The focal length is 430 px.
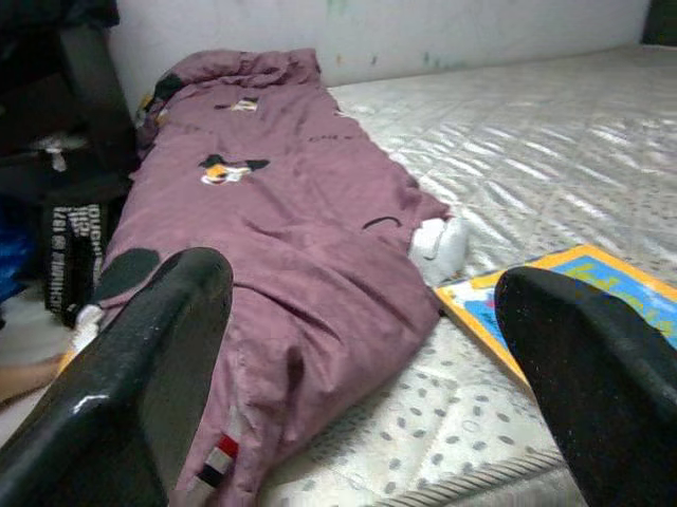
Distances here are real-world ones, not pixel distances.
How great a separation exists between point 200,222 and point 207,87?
33.64 inches

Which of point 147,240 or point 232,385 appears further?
point 147,240

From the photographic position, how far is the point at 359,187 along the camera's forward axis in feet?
1.908

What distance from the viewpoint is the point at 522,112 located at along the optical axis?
0.934 meters

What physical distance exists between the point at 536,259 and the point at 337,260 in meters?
0.229

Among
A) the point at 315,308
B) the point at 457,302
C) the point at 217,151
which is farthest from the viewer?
the point at 217,151

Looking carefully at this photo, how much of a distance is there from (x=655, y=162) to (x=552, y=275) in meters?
0.699

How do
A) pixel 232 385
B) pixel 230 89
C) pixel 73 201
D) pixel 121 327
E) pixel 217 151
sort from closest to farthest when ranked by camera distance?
pixel 121 327
pixel 232 385
pixel 217 151
pixel 73 201
pixel 230 89

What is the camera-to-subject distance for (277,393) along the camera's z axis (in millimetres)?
229

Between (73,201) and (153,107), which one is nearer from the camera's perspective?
(73,201)

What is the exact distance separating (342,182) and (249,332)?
394 mm

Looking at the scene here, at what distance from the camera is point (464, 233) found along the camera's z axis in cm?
43.3

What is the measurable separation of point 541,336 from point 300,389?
17.7cm

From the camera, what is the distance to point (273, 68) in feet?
4.143

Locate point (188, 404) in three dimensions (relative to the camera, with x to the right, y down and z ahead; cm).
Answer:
(-2.7, 2.7, 7.6)

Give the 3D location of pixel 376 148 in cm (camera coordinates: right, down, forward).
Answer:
(6.0, -18.1, 74.4)

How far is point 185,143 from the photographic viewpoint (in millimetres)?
849

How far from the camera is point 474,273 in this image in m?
0.430

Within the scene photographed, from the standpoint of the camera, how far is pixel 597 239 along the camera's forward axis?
0.460 m

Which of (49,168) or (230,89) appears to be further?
(230,89)

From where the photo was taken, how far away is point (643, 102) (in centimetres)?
92.4

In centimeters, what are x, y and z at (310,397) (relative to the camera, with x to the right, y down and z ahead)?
(-1.7, 8.2, 24.0)

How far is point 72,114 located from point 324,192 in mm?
730
